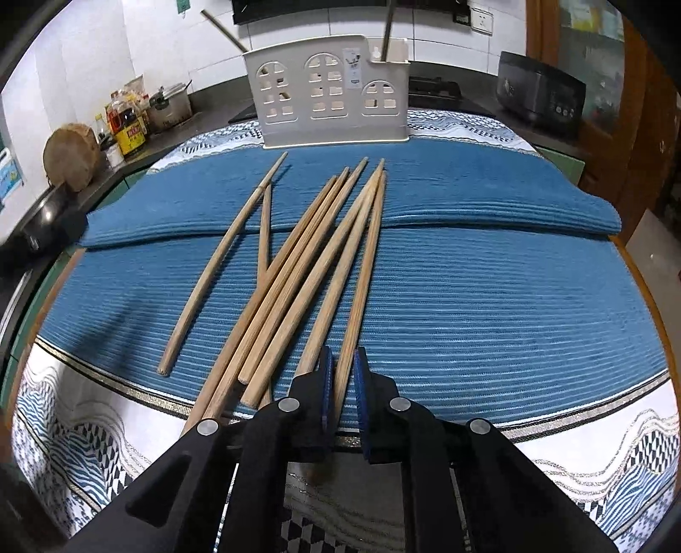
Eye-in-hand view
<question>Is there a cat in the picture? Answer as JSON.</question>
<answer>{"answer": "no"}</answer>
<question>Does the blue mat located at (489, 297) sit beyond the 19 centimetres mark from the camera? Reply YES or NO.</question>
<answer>NO.</answer>
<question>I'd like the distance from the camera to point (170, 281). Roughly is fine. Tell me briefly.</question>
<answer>Looks like 18 centimetres.</answer>
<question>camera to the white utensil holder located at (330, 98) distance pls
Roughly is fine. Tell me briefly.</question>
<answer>It's roughly 24 centimetres from the lens.</answer>
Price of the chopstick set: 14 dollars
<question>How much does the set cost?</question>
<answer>14 dollars</answer>
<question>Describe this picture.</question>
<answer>A black gripper reaches over a table with a blue ribbed mat, where several wooden sticks lie in front of a light grey plastic holder in a kitchen.</answer>
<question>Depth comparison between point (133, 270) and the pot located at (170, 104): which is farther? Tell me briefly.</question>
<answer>The pot located at (170, 104), I'd say.</answer>
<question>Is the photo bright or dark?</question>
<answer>The scene is brightly and fairly evenly lit, with darkened corners.</answer>
